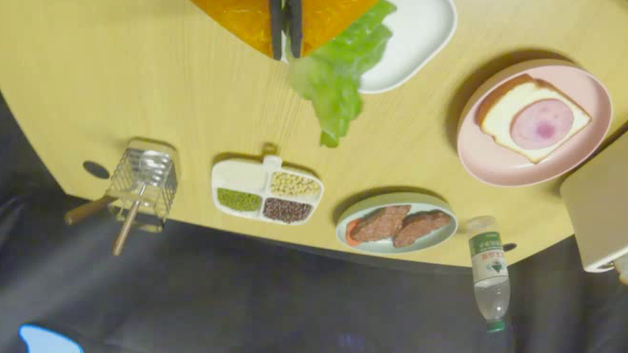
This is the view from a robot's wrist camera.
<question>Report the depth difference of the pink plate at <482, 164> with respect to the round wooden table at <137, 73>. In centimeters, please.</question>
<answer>8.2 centimetres.</answer>
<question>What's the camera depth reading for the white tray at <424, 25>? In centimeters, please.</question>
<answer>23.1 centimetres.</answer>
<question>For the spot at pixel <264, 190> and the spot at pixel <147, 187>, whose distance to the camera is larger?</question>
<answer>The spot at pixel <264, 190>.</answer>
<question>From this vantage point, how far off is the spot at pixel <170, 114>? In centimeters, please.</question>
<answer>34.2 centimetres.</answer>
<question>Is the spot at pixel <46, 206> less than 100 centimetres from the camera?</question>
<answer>Yes.</answer>
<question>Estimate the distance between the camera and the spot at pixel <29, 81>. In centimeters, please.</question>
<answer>26.9 centimetres.</answer>
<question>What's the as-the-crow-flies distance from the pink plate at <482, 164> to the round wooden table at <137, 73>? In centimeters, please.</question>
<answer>43.9 centimetres.</answer>
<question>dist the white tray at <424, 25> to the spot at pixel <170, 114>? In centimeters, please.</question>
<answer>30.3 centimetres.</answer>
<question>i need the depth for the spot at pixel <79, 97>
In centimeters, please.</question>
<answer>30.7 centimetres.</answer>
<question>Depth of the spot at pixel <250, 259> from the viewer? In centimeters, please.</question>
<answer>70.4 centimetres.</answer>
